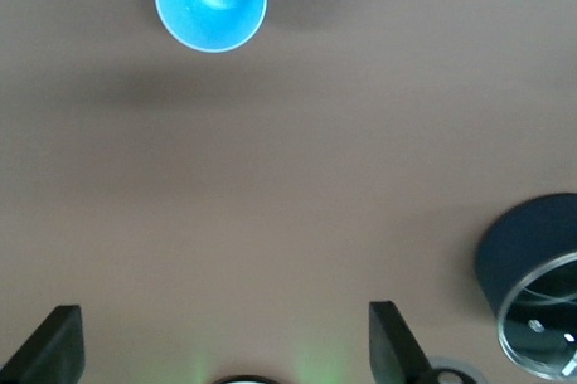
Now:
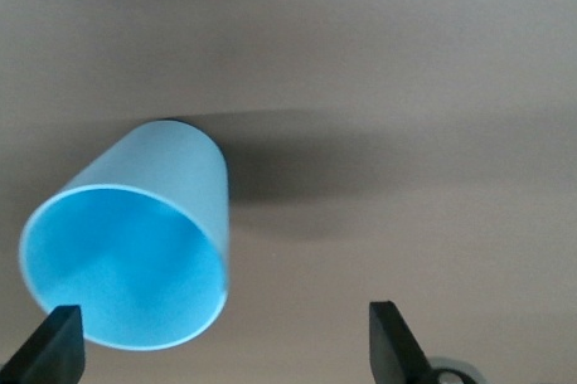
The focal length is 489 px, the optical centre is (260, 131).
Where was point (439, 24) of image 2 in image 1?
out of view
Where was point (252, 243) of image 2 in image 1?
[277, 29]
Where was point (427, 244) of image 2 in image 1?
[388, 30]
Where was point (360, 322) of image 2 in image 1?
[345, 92]
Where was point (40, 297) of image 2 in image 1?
[164, 18]
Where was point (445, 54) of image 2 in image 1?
out of view
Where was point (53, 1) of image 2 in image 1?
out of view
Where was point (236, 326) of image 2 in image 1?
[263, 95]
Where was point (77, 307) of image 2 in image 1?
on the gripper
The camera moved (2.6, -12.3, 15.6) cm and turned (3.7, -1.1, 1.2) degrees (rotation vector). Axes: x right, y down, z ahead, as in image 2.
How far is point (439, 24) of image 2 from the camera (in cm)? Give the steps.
Match in image 1: out of view, so can't triangulate
Estimated depth ≈ 21.4 cm
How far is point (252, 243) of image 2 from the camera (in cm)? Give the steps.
Match in image 1: (277, 29)
Lens distortion: small
With the camera's turn undone = (277, 29) rotated by (-3.7, 1.1, -1.2) degrees = (284, 61)
Parallax in y = 61 − 243 = -182 px
Pixels from centre = 61 − 131 = -70 px
Depth = (focal length × move down − pixels from centre × move ahead) ÷ parallax = (489 × (-12.3) − (-70) × 15.6) ÷ (-182) = (-6014.7 − (-1092)) ÷ (-182) = -4922.7 ÷ (-182) = 27.0 cm
